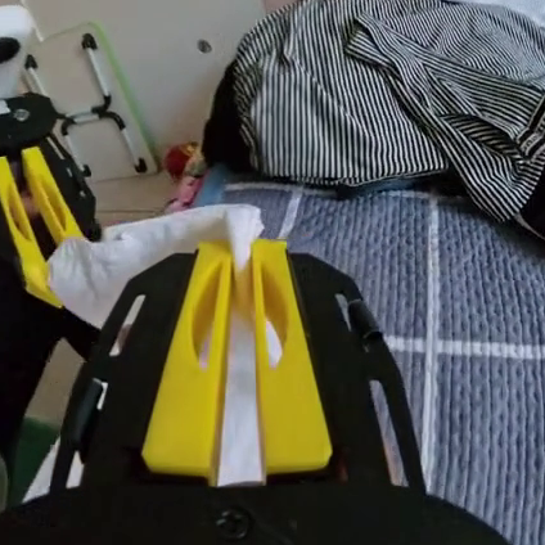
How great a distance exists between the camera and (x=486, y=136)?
310 millimetres

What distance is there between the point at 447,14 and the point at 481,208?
0.864 feet

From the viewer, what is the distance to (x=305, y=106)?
36.1cm

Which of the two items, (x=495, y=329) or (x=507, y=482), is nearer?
(x=507, y=482)

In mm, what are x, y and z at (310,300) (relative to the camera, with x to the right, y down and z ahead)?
(10, 7, 94)

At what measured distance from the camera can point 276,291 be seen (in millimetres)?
99

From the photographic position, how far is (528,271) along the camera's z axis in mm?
290

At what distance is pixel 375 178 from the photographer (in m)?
0.349

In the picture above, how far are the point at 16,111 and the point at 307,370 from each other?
259 mm

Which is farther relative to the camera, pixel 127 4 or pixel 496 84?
pixel 127 4

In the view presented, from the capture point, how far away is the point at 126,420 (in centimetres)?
6.5

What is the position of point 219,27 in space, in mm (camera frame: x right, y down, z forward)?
(-171, -798, 1008)

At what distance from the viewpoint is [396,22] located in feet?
1.165

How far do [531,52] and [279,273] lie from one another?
1.739ft

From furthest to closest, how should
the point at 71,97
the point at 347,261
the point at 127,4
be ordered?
the point at 71,97 > the point at 127,4 > the point at 347,261

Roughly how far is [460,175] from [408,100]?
9.6cm

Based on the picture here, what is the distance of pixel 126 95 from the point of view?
1.248m

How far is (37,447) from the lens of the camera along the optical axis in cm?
55.5

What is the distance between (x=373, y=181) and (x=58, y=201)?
29.1 cm

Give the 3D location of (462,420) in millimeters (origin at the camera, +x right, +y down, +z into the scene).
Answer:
(138, 109, 233)

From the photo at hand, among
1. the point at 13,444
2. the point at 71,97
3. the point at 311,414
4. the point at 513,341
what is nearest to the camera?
the point at 311,414

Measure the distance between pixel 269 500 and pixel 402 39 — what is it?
1.486 feet

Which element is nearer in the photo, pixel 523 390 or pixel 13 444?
pixel 523 390
